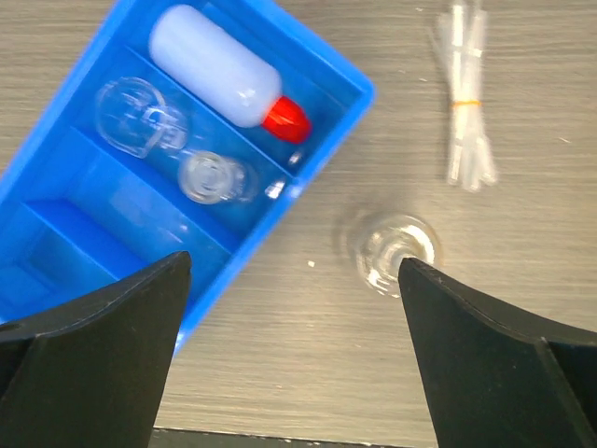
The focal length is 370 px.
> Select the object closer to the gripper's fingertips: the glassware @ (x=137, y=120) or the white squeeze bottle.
the white squeeze bottle
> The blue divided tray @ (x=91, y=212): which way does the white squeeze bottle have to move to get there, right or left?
left
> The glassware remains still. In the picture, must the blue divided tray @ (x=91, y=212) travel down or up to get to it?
up
